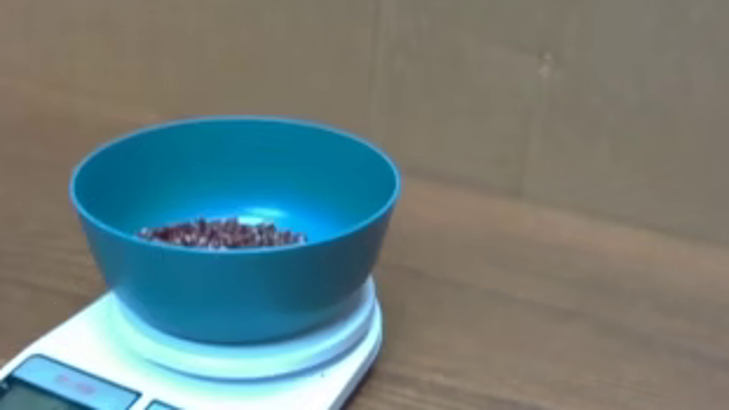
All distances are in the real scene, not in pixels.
The Euclidean distance from the spot at pixel (55, 343) to the spot at pixel (324, 97) measures 0.375 m.
The Euclidean distance from the spot at pixel (97, 190) to the spot at pixel (648, 78) measures 0.405 m.
The Euclidean distance from the spot at pixel (406, 242) to the spot at pixel (594, 305) measures 0.140 m.
Comparing the spot at pixel (648, 78) and the spot at pixel (319, 383), the smaller distance from the camera belongs to the spot at pixel (319, 383).
The spot at pixel (324, 97) lies at roughly 0.699 m from the camera.
